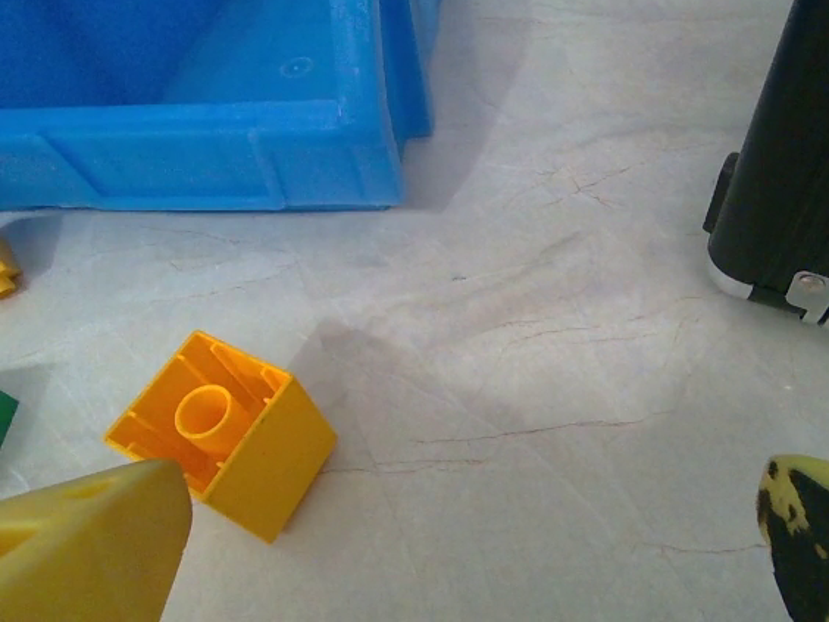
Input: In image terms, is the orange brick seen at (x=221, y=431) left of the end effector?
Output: yes
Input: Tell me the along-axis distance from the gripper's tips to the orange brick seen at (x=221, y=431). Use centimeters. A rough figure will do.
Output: The orange brick seen at (x=221, y=431): 3 centimeters.
